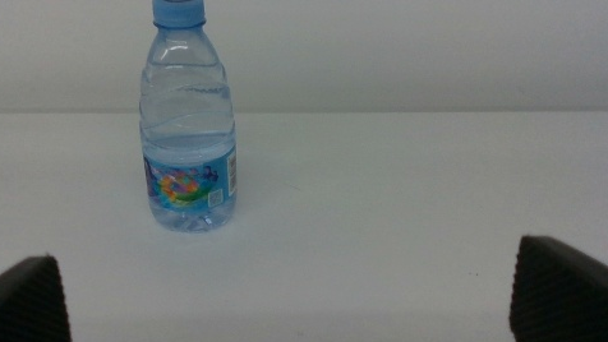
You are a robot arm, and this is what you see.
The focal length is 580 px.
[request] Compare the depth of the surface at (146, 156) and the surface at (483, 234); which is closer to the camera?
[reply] surface at (146, 156)
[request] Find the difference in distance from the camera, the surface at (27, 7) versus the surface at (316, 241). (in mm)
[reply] 139
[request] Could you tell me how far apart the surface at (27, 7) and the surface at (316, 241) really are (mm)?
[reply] 388
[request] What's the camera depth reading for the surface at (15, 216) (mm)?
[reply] 427
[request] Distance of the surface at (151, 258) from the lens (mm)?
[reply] 398
